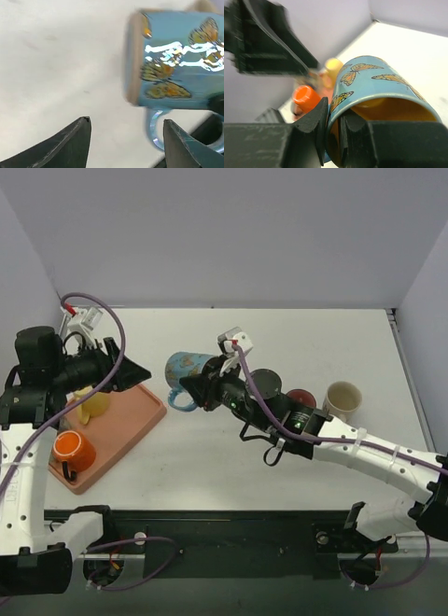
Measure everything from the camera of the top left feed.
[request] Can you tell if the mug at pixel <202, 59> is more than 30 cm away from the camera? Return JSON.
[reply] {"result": false}
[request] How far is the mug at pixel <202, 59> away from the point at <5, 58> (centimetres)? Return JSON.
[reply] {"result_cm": 36.9}
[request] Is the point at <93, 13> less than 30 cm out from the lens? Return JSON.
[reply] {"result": false}
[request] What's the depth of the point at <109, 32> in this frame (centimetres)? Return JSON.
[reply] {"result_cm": 57.2}
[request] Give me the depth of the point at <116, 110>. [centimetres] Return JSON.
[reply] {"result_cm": 52.9}
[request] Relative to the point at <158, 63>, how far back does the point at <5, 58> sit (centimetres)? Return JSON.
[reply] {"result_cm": 26.7}
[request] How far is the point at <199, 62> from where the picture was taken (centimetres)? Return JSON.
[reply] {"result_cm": 17.4}
